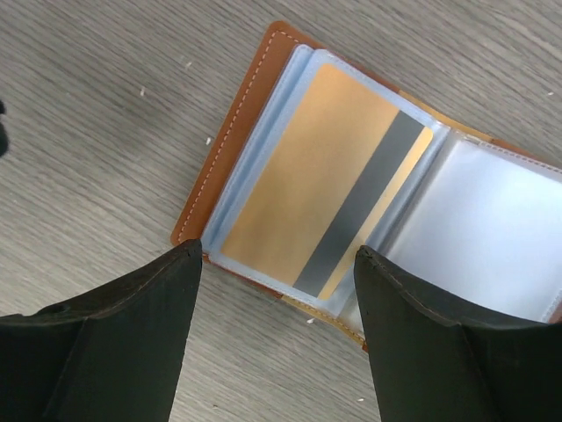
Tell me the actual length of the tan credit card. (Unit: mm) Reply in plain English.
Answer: At full length, the tan credit card measures close to 86 millimetres.
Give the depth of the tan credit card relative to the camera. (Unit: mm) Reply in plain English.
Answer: The camera's distance to the tan credit card comes out to 138 millimetres.
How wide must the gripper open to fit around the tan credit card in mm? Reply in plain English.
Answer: The breadth of the tan credit card is about 51 millimetres.
